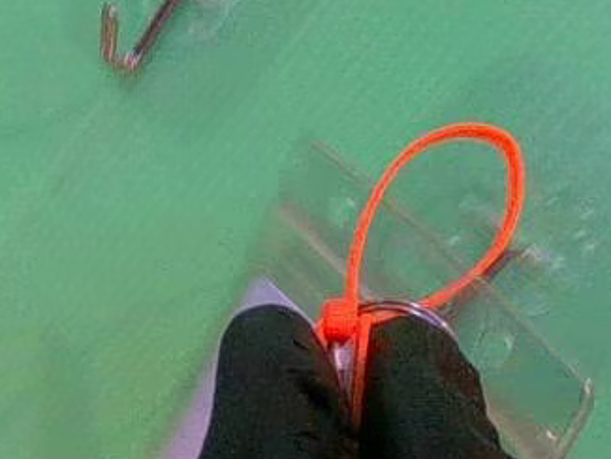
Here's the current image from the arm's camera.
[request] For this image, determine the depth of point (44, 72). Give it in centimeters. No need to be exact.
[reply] 17 cm.
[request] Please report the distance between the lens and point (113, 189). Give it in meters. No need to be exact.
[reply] Around 0.16 m.
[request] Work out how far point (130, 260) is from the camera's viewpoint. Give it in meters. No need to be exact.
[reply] 0.16 m or so.
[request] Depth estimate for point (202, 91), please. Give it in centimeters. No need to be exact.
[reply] The camera is 16 cm from point (202, 91).
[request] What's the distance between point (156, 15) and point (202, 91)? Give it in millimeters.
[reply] 20 mm or so.
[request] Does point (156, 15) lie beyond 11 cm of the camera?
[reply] Yes
